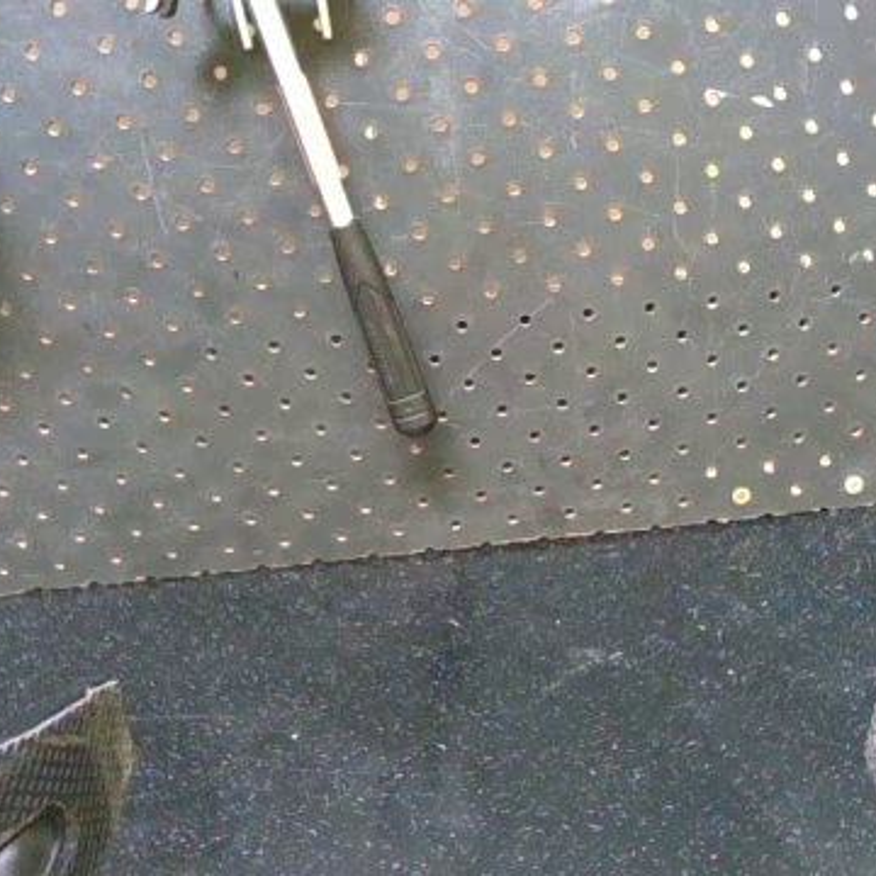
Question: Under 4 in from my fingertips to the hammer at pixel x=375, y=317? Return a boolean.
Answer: false

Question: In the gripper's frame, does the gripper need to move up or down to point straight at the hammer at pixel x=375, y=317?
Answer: down

